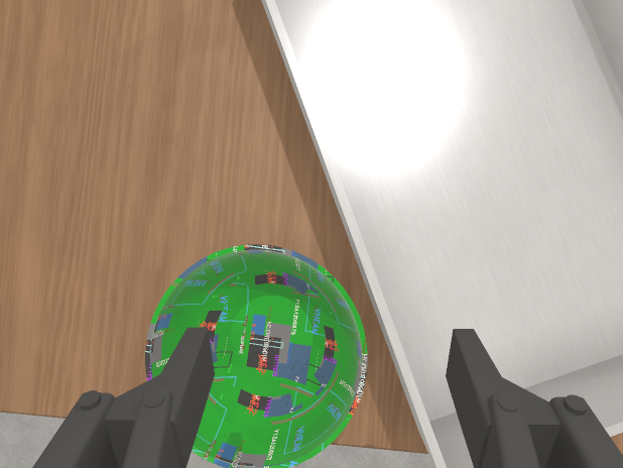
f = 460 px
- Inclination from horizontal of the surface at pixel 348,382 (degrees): 71 degrees
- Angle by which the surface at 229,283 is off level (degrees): 54 degrees
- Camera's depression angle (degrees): 85 degrees
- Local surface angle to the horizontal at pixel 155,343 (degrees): 84 degrees
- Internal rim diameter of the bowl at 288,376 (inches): 4.8in
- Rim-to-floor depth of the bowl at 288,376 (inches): 2.4in
